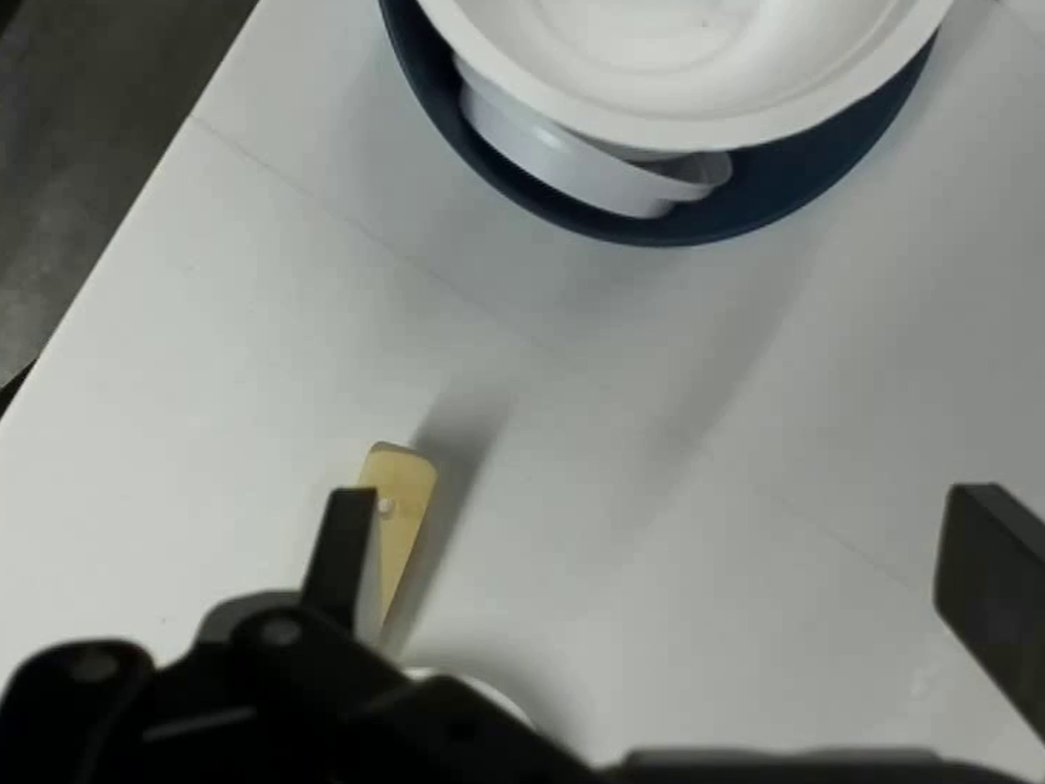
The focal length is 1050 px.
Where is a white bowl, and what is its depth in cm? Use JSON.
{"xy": [668, 62], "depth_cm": 31.7}
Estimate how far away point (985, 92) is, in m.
0.391
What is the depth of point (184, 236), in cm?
34.9
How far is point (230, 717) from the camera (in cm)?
11.1
